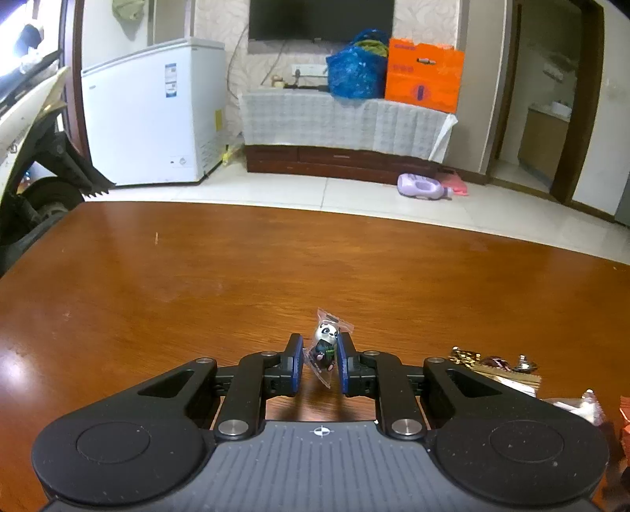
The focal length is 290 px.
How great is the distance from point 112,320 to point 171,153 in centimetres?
170.6

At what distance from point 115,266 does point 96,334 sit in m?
0.107

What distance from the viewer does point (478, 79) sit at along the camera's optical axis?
160.9 centimetres

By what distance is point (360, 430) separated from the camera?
0.062 m

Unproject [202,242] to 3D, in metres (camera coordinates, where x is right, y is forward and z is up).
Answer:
(-0.141, 0.328, 0.036)

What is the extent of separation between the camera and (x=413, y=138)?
1.586 metres

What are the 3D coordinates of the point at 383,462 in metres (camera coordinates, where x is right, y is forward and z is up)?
(0.013, 0.052, -0.040)

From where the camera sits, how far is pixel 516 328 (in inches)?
9.53

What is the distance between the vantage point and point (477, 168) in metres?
2.030

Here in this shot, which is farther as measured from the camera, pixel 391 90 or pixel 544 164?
pixel 544 164

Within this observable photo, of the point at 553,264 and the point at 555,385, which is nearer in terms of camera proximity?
the point at 555,385

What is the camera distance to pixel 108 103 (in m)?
1.286

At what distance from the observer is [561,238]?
153.4cm

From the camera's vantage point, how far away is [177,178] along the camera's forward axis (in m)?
1.649

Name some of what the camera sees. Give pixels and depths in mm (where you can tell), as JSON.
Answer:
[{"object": "desk", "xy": [197, 276], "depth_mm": 278}, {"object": "small panda candy packet", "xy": [326, 347]}]

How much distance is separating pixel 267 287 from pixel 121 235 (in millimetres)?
239

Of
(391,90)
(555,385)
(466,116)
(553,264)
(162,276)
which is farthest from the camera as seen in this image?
(466,116)

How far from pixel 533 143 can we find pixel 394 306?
3.854 metres
